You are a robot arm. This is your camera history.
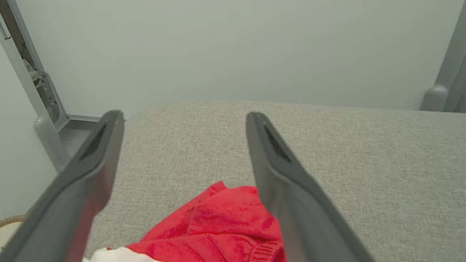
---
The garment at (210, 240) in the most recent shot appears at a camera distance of 20.2 centimeters.
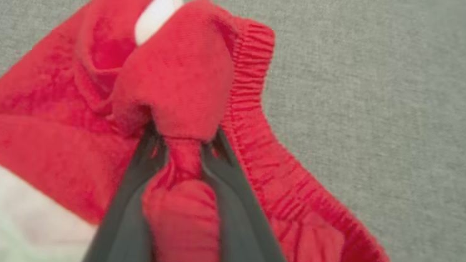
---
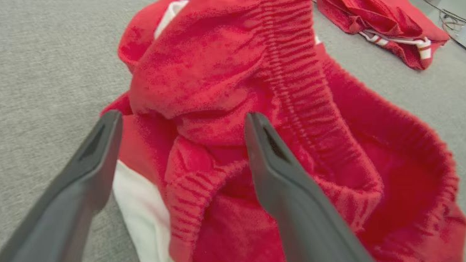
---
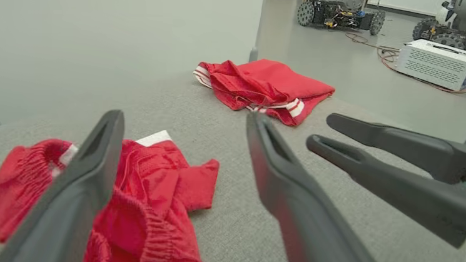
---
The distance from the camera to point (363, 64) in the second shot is 16.9 centimeters.
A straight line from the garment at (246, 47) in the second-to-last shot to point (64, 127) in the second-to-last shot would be 11.6 centimeters long.
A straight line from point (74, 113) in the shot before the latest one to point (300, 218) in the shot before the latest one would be 14.5 centimeters long.
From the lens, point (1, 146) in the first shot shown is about 58.8 centimeters away.
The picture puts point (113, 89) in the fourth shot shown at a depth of 82.0 centimeters.
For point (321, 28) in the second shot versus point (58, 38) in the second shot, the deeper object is point (321, 28) in the second shot.
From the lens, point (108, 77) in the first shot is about 84.5 centimeters away.
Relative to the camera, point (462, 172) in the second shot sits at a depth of 15.5 centimeters.
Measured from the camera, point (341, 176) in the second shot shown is 14.2 centimeters away.
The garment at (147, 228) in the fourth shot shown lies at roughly 16.4 centimeters from the camera.
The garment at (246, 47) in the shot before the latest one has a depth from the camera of 10.4 centimeters.
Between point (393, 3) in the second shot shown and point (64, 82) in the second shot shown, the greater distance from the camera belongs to point (393, 3) in the second shot shown.
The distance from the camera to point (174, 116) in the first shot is 34.1 centimeters.
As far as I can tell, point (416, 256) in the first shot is 24.5 centimeters from the camera.
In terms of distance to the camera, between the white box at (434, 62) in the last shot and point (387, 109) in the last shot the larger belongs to the white box at (434, 62) in the last shot.
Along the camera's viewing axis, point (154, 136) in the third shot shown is 12.1 centimeters out.
